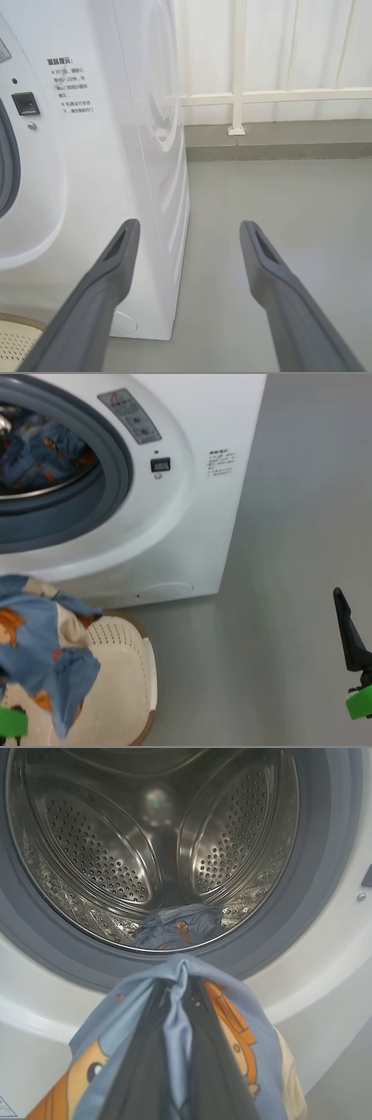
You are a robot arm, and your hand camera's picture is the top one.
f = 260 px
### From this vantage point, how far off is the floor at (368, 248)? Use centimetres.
About 61.5 cm from the camera.

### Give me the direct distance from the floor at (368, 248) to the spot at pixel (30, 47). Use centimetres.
Looks like 76.0 cm.

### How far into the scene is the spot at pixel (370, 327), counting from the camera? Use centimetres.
It's roughly 46.3 cm from the lens.

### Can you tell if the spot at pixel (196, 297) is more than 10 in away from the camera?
Yes

